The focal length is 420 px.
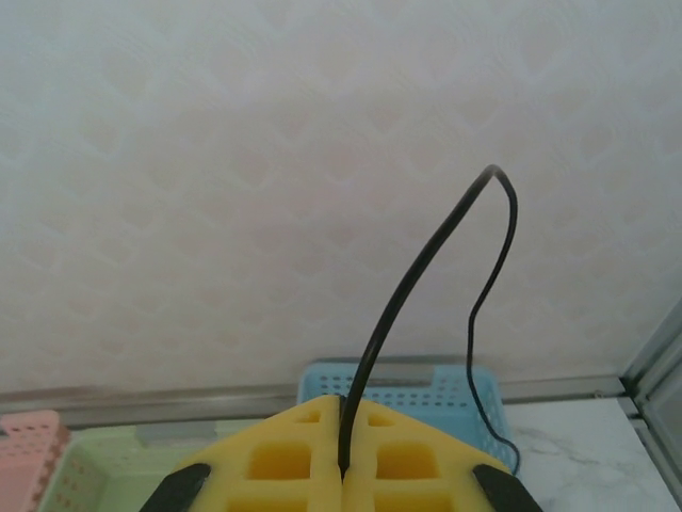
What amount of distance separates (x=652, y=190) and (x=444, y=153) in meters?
0.188

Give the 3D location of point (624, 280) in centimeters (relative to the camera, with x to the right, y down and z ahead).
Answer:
(28.8, 2.1, 42.3)

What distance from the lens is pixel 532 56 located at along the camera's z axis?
0.263m

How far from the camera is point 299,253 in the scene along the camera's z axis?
367 mm

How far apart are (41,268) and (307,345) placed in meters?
0.261

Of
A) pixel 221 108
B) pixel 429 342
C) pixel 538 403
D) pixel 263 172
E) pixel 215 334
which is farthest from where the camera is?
pixel 538 403

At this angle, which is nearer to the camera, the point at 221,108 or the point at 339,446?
the point at 339,446

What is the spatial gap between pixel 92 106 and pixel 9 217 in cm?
13.1

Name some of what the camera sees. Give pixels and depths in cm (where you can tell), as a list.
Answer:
- black wire (426, 257)
- blue basket (405, 374): 46.6 cm

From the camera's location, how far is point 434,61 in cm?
26.0

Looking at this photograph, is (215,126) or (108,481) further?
(108,481)

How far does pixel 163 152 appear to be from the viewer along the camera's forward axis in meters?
0.291

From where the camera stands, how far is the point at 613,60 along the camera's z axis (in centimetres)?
26.9

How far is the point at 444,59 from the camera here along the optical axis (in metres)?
0.260

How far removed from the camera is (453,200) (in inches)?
13.29

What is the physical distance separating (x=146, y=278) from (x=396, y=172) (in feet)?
0.791

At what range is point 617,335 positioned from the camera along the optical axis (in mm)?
493

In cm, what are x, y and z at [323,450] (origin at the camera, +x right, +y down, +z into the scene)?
(-0.3, 3.1, 6.8)
